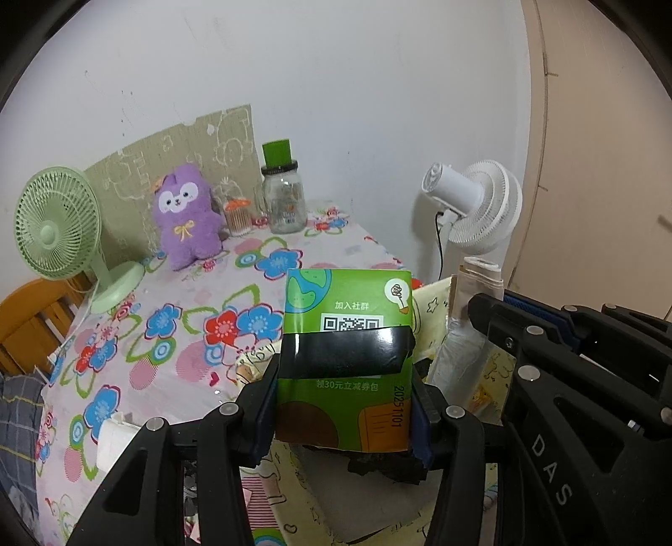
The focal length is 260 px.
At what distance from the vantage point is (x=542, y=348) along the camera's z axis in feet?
0.216

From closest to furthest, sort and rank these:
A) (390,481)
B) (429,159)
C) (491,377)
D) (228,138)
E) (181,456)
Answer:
(181,456), (390,481), (491,377), (228,138), (429,159)

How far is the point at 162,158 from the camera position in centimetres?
41.8

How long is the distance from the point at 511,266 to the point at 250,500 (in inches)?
52.59

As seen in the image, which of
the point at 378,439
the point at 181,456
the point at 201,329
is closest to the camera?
the point at 181,456

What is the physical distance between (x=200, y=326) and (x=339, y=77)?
61.1 centimetres

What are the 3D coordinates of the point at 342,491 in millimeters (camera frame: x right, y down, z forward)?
(2, 157, 162)

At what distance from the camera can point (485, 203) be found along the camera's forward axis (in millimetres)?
571

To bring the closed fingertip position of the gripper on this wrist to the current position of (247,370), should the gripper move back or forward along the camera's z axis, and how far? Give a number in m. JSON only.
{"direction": "forward", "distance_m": 0.027}

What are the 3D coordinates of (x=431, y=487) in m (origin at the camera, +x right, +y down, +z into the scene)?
(0.074, 0.155, 0.154)

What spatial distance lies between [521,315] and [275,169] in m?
0.461

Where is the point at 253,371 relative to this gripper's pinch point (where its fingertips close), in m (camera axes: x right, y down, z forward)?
(-0.057, 0.017, 0.030)

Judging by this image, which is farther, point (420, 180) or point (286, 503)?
point (420, 180)

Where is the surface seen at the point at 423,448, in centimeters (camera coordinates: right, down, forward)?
(2.7, 5.0, 7.0)

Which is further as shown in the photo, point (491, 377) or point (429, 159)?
point (429, 159)

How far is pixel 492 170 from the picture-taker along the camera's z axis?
21.88 inches

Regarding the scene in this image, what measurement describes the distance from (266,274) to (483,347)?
352 mm

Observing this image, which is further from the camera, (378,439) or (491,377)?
(491,377)

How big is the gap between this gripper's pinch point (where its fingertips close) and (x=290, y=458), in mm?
80

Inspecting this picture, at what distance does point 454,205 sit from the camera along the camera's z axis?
0.609 meters

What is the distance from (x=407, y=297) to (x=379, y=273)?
0.015m

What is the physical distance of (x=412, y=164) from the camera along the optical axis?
67.5 cm

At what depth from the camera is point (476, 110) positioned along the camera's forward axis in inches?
24.18

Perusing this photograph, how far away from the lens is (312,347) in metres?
0.096

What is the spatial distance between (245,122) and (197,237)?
28.0cm

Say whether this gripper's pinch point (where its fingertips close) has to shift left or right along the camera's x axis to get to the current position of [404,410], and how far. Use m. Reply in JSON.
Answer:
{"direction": "right", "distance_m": 0.025}

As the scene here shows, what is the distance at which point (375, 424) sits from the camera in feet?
0.285
